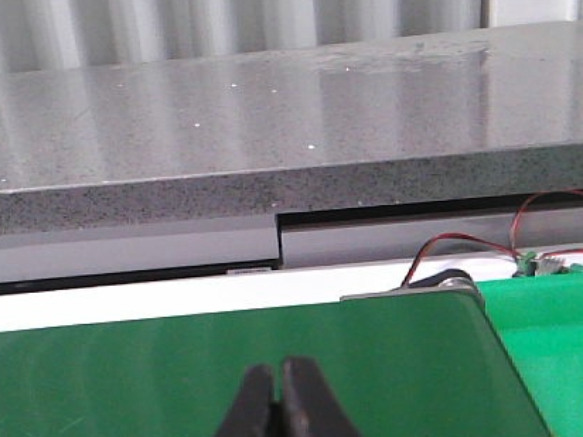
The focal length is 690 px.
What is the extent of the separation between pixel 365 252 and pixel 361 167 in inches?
3.35

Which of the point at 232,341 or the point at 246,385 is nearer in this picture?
the point at 246,385

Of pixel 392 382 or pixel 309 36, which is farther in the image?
pixel 309 36

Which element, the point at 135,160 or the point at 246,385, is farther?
the point at 135,160

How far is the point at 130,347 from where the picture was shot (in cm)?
37.1

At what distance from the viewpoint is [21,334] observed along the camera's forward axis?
1.287 ft

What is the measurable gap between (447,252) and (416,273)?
4.3 centimetres

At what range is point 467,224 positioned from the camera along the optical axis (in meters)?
0.579

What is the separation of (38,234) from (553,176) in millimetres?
411

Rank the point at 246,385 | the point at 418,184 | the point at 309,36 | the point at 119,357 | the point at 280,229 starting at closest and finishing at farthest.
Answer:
the point at 246,385
the point at 119,357
the point at 418,184
the point at 280,229
the point at 309,36

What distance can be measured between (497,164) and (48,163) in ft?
1.238

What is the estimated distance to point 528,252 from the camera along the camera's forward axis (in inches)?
22.82

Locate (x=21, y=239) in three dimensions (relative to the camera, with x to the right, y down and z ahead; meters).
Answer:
(-0.223, 0.018, 0.574)

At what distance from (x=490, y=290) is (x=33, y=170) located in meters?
0.384

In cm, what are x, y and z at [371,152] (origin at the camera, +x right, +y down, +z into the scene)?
(6.4, -5.3, 56.1)

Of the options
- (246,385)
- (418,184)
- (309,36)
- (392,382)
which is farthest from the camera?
(309,36)

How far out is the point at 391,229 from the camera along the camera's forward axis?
1.911 feet

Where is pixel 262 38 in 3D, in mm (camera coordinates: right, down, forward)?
(-43, -266, 1037)

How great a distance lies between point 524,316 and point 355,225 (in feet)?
0.538

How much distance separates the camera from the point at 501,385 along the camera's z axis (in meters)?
0.317

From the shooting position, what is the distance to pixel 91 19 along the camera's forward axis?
1005 millimetres

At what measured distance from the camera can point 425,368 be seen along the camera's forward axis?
0.333 meters

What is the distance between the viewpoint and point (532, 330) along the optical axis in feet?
1.528
